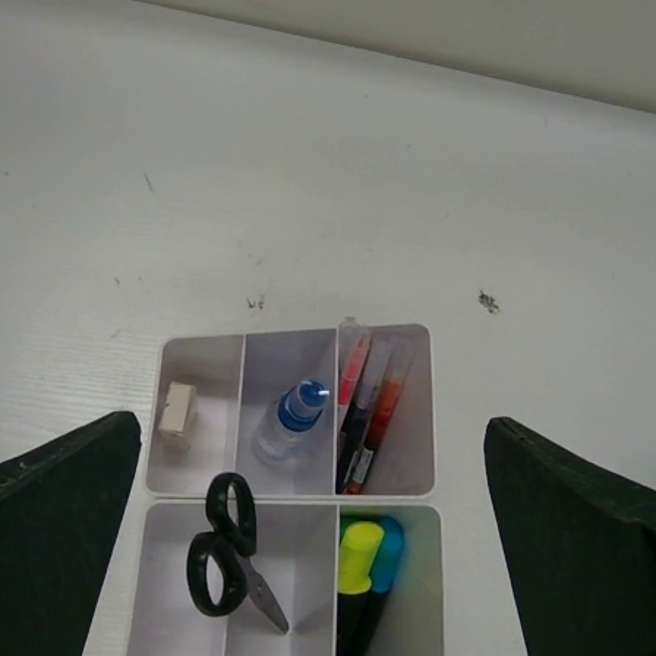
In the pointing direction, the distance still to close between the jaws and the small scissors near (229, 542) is 20 millimetres.
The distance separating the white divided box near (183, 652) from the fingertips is 268 millimetres.
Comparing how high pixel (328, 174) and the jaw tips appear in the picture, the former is higher.
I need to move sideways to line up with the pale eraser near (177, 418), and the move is 84 millimetres to the left.
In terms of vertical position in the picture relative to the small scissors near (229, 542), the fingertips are further up.
